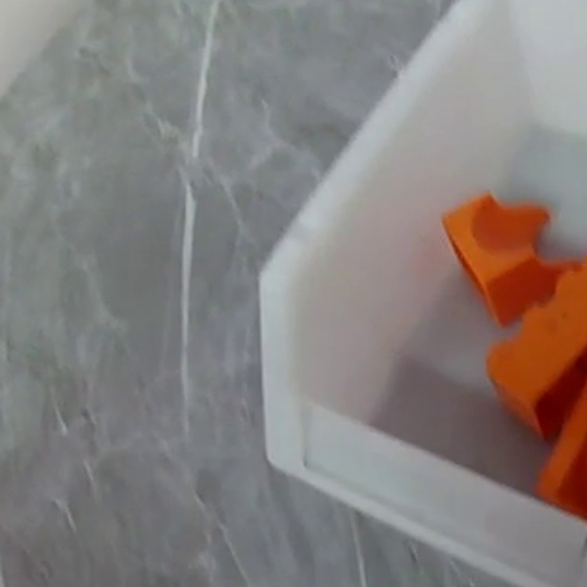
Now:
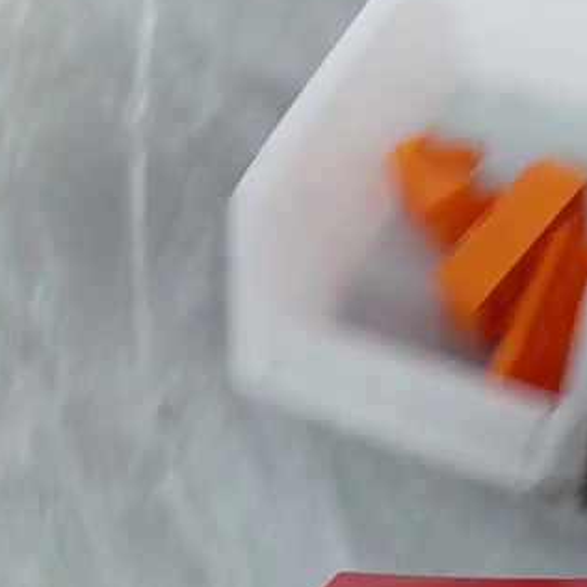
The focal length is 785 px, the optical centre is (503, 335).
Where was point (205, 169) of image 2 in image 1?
[258, 216]
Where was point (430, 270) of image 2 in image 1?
[488, 349]
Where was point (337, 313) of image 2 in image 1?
[382, 394]
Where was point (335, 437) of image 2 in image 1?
[377, 523]
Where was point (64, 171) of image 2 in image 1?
[116, 208]
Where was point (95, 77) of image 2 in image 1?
[153, 105]
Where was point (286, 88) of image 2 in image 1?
[348, 128]
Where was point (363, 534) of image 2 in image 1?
out of view
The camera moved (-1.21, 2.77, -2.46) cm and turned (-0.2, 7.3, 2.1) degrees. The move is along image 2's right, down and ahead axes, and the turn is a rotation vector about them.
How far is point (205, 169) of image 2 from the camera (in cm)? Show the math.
Same point in image 1: (258, 216)
Lens distortion: too large to triangulate
Estimated depth ≈ 33.4 cm
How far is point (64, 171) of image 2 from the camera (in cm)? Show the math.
Same point in image 1: (116, 208)
Lens distortion: too large to triangulate
Estimated depth ≈ 34.8 cm
